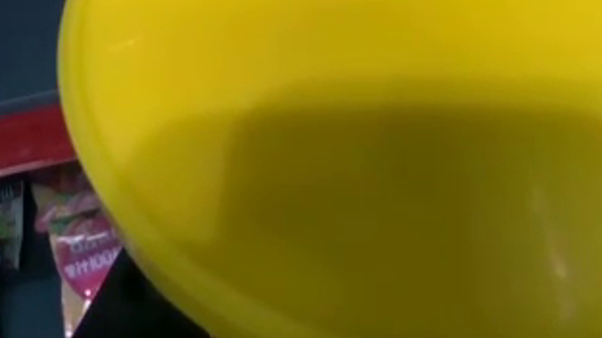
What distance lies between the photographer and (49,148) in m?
0.407

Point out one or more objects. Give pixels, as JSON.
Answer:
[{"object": "yellow can lid", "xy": [443, 87]}]

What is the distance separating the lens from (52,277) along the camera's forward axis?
776mm

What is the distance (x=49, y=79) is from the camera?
0.406 metres

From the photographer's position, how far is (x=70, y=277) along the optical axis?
2.463ft

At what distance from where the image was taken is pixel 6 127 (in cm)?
39.4

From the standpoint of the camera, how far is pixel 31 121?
0.395 m
